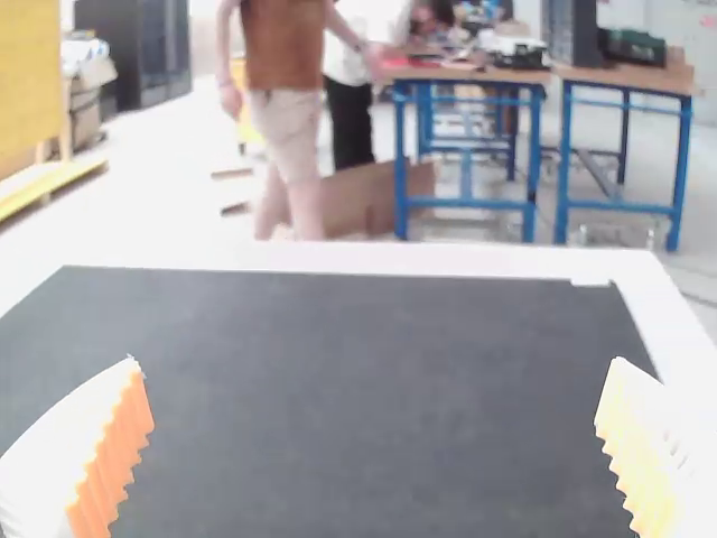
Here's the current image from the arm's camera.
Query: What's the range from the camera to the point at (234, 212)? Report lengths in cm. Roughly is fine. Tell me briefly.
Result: 416 cm.
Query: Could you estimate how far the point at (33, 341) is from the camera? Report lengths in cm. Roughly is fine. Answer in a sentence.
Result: The camera is 80 cm from the point at (33, 341).
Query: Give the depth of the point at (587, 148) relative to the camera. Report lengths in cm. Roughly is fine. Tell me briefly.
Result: Close to 469 cm.
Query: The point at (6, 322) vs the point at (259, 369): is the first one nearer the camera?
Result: No
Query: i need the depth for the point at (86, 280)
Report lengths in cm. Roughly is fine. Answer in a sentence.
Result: The depth is 102 cm.
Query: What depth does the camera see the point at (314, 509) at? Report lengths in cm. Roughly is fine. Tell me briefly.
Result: Somewhere near 52 cm.
